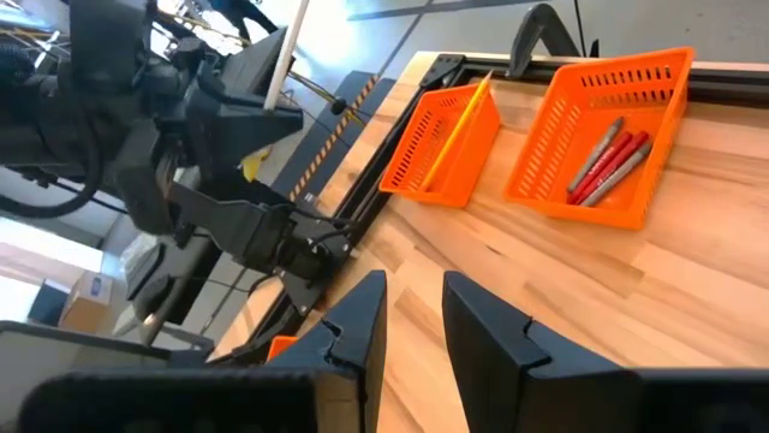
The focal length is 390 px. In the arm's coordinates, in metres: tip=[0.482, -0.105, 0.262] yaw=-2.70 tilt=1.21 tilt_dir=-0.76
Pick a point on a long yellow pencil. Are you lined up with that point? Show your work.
Long yellow pencil: pixel (487, 78)
Going straight down, the gripper lands: below the picture
Offset right in the picture ≈ -0.018 m
Offset up in the picture ≈ 0.353 m
Picture right, in the arm's axes = (cos(yaw), sin(yaw)) = (cos(-2.70), sin(-2.70)) = (-0.904, -0.427)
Picture up, in the arm's axes = (-sin(yaw), cos(yaw)) = (0.427, -0.904)
Move = offset right × picture right + offset up × picture up = -0.018 × (-0.904, -0.427) + 0.353 × (0.427, -0.904) = (0.167, -0.311) m
Target = tip + move = (0.482, -0.105) + (0.167, -0.311) = (0.649, -0.416) m
Length of the move = √(0.167² + (-0.311)²) = 0.353 m
Lined up (within 0.02 m)? 0.353 ≥ 0.02, so no
